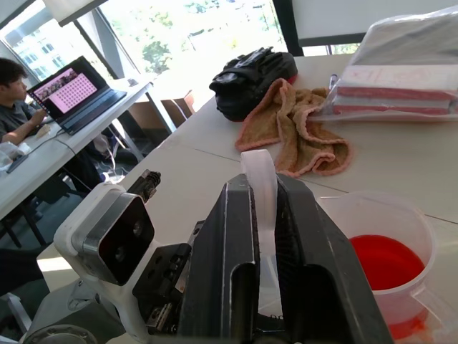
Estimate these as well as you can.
Question: Give your best guess for how wide the laptop seen at (75, 94) is. Answer in cm. A rough figure will do. Answer in JSON.
Answer: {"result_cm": 33}

